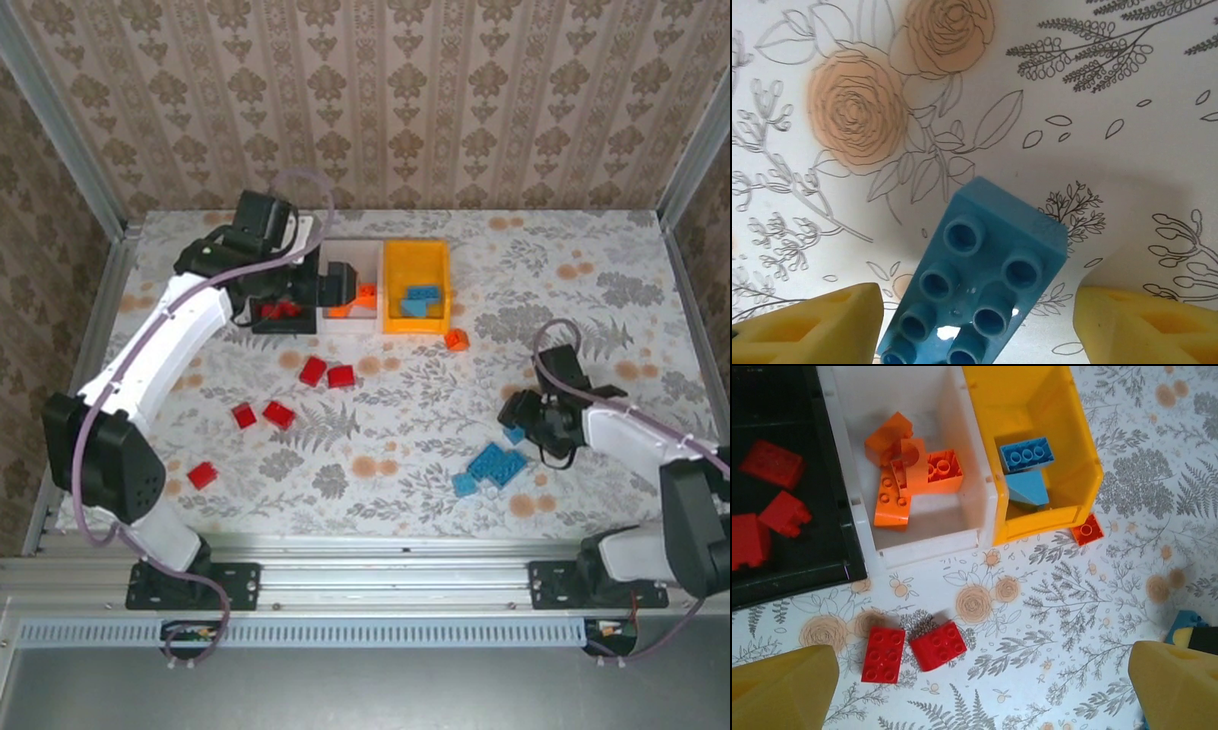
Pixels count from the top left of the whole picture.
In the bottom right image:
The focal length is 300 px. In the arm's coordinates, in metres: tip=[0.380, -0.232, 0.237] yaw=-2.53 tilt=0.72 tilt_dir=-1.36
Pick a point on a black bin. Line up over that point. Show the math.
Black bin: at (847, 540)
Spot straight below the gripper: (912, 624)
Offset right in the image ≈ -0.058 m
Offset up in the image ≈ 0.067 m
Image right, in the arm's axes = (cos(yaw), sin(yaw)) = (cos(-2.53), sin(-2.53)) = (-0.819, -0.574)
Image up, in the arm's axes = (-sin(yaw), cos(yaw)) = (0.574, -0.819)
Move = offset right * image right + offset up * image up = -0.058 * (-0.819, -0.574) + 0.067 * (0.574, -0.819) = (0.086, -0.022) m
Goal = tip + move = (0.380, -0.232) + (0.086, -0.022) = (0.466, -0.254) m
Distance to move = sqrt(0.086^2 + (-0.022)^2) = 0.089 m
Lined up to begin with (within 0.02 m)? 0.089 >= 0.02, so no
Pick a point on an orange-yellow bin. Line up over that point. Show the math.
Orange-yellow bin: at (1036, 521)
Spot straight below the gripper: (912, 624)
Offset right in the image ≈ 0.119 m
Offset up in the image ≈ 0.102 m
Image right, in the arm's axes = (cos(yaw), sin(yaw)) = (cos(-2.53), sin(-2.53)) = (-0.819, -0.574)
Image up, in the arm's axes = (-sin(yaw), cos(yaw)) = (0.574, -0.819)
Move = offset right * image right + offset up * image up = 0.119 * (-0.819, -0.574) + 0.102 * (0.574, -0.819) = (-0.039, -0.152) m
Goal = tip + move = (0.380, -0.232) + (-0.039, -0.152) = (0.341, -0.384) m
Distance to move = sqrt((-0.039)^2 + (-0.152)^2) = 0.157 m
Lined up to begin with (within 0.02 m)? 0.157 >= 0.02, so no
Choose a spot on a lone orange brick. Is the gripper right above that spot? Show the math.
Lone orange brick: at (1087, 528)
Spot straight below the gripper: (912, 624)
Offset right in the image ≈ 0.202 m
Offset up in the image ≈ 0.106 m
Image right, in the arm's axes = (cos(yaw), sin(yaw)) = (cos(-2.53), sin(-2.53)) = (-0.819, -0.574)
Image up, in the arm's axes = (-sin(yaw), cos(yaw)) = (0.574, -0.819)
Move = offset right * image right + offset up * image up = 0.202 * (-0.819, -0.574) + 0.106 * (0.574, -0.819) = (-0.105, -0.203) m
Goal = tip + move = (0.380, -0.232) + (-0.105, -0.203) = (0.275, -0.435) m
Distance to move = sqrt((-0.105)^2 + (-0.203)^2) = 0.229 m
Lined up (within 0.02 m)? 0.229 >= 0.02, so no
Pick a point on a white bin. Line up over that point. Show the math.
White bin: at (922, 544)
Spot straight below the gripper: (912, 624)
Offset right in the image ≈ 0.003 m
Offset up in the image ≈ 0.072 m
Image right, in the arm's axes = (cos(yaw), sin(yaw)) = (cos(-2.53), sin(-2.53)) = (-0.819, -0.574)
Image up, in the arm's axes = (-sin(yaw), cos(yaw)) = (0.574, -0.819)
Move = offset right * image right + offset up * image up = 0.003 * (-0.819, -0.574) + 0.072 * (0.574, -0.819) = (0.039, -0.061) m
Goal = tip + move = (0.380, -0.232) + (0.039, -0.061) = (0.419, -0.293) m
Distance to move = sqrt(0.039^2 + (-0.061)^2) = 0.072 m
Lined up to begin with (within 0.02 m)? 0.072 >= 0.02, so no
